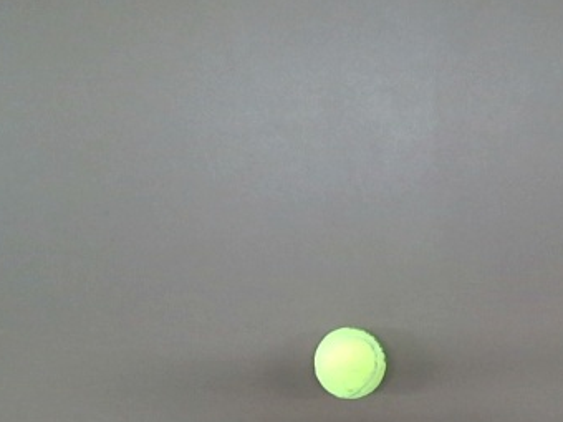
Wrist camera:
(1) Q: distance between pixel column 272, row 411 and pixel column 10, row 416, in cm? Tell me briefly.
Solution: Around 26.0 cm, point to point.
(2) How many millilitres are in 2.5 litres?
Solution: 2500 millilitres
(3) Checking: how far is pixel column 426, row 398 from pixel column 277, row 199, in cm? Tell me briefly.
Solution: Estimated: 24.2 cm.
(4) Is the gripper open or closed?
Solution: I can't tell, since no part of the gripper shows in this photo.
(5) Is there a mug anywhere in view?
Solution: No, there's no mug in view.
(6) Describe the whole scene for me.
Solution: A single yellow-green ball that looks like a tennis ball sits on a plain grey surface, toward the bottom of the frame. The rest of the surface is empty, with a soft patch of glare near the upper right.
(7) If you measured straight from the ball at column 350, row 364 to pixel column 428, row 343 with a ruler, what would you get, in cm? Tell me briefly.
Solution: Around 9.0 cm, point to point.
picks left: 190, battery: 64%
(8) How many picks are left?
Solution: There are 190 picks left.
